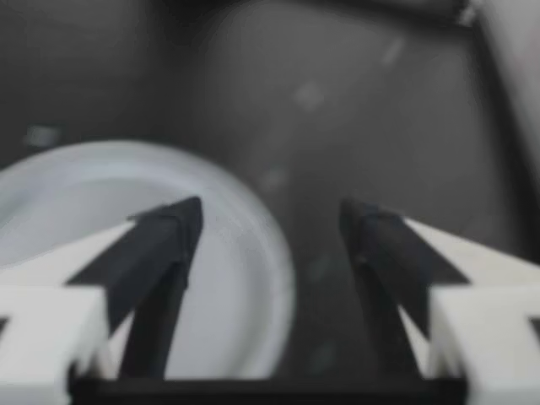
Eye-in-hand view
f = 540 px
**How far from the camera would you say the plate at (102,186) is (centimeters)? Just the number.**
45.1

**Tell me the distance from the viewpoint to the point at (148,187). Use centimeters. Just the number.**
46.3

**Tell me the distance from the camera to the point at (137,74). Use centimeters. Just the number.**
54.5

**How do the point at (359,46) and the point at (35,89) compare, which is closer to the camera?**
point at (35,89)

